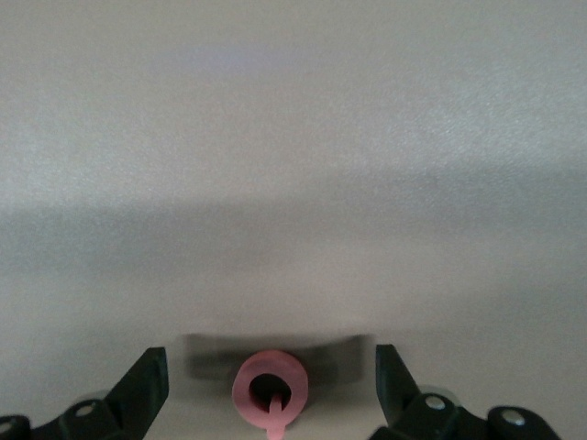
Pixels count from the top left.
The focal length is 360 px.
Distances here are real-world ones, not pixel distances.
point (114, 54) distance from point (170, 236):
8.0 cm
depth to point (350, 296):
15.6 cm
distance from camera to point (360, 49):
14.6 cm
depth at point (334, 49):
14.6 cm
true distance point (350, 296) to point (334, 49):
10.5 cm
